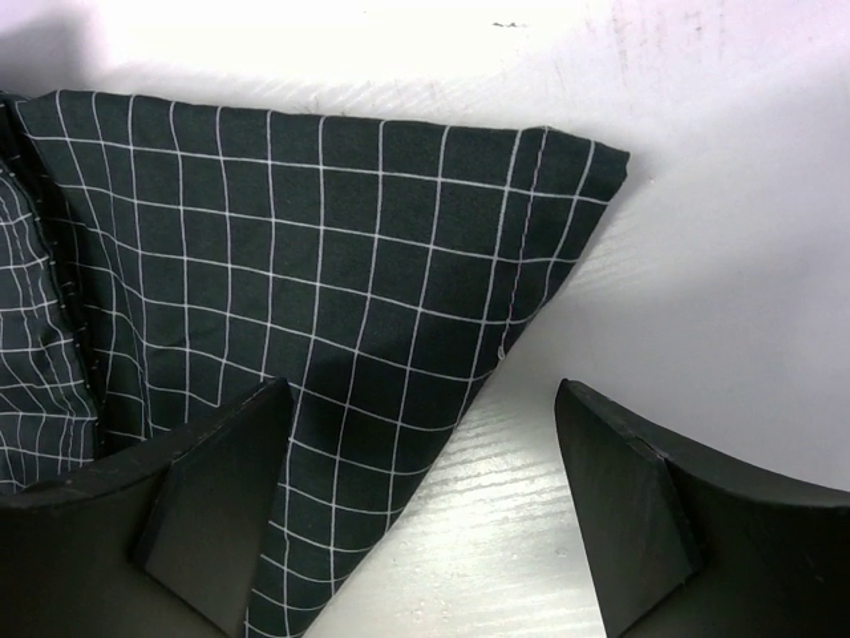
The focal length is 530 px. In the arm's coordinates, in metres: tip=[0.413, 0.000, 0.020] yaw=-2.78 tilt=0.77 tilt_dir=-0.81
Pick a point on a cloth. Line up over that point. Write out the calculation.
Cloth: at (306, 239)
Spot straight below the gripper: (420, 390)
Gap right in the image ≈ -0.034 m
Gap up in the image ≈ 0.042 m
Image right, in the arm's axes = (cos(yaw), sin(yaw)) = (cos(-2.78), sin(-2.78)) = (-0.935, -0.354)
Image up, in the arm's axes = (-sin(yaw), cos(yaw)) = (0.354, -0.935)
Move = gap right · image right + gap up · image up = -0.034 · (-0.935, -0.354) + 0.042 · (0.354, -0.935) = (0.047, -0.027) m
Goal = tip + move = (0.413, 0.000) + (0.047, -0.027) = (0.460, -0.027) m
Length of the move = √(0.047² + (-0.027)²) = 0.054 m
Lined up before moving (within 0.02 m)? 0.054 ≥ 0.02, so no
